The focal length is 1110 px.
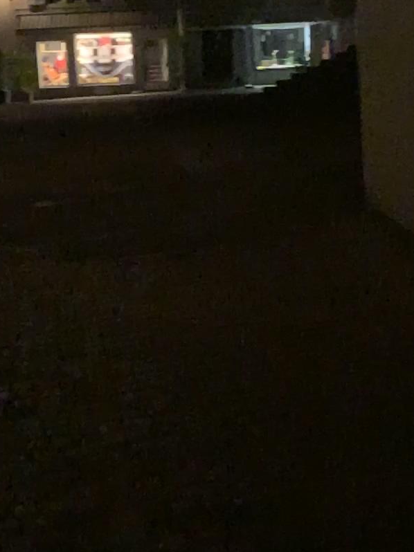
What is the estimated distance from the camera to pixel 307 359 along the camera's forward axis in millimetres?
4414

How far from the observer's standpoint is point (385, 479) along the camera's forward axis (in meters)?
3.33

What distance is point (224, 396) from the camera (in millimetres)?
4100

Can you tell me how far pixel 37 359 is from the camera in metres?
4.61

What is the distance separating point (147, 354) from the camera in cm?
462

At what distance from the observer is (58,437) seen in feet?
12.5

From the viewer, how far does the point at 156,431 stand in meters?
3.81
